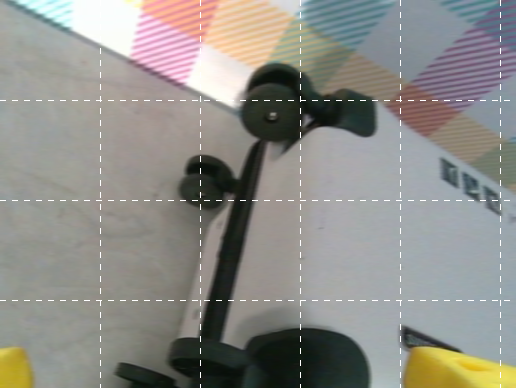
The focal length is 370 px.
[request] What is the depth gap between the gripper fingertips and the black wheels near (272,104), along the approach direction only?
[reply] roughly 265 millimeters
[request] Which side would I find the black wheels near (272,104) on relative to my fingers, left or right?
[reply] right
